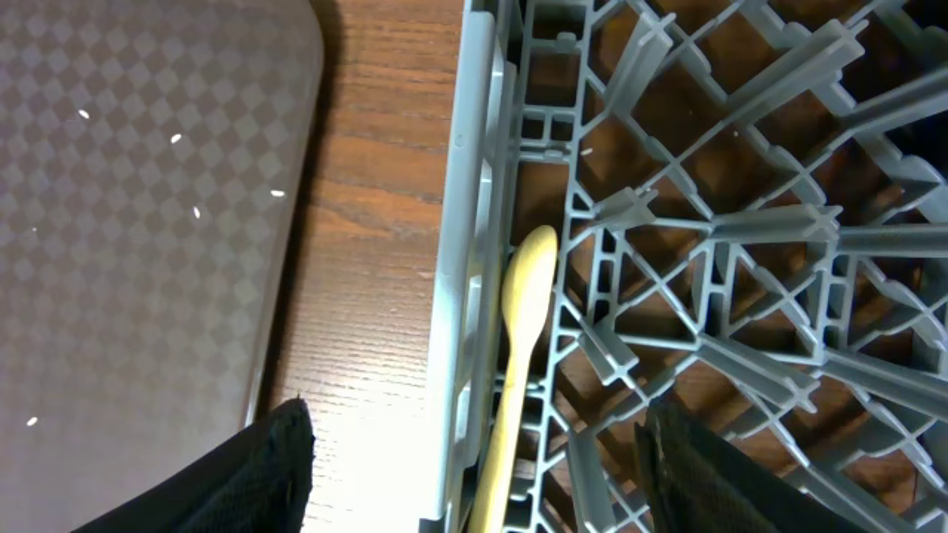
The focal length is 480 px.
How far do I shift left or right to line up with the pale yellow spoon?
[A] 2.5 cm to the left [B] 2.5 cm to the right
B
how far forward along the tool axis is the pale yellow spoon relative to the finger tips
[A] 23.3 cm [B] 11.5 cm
B
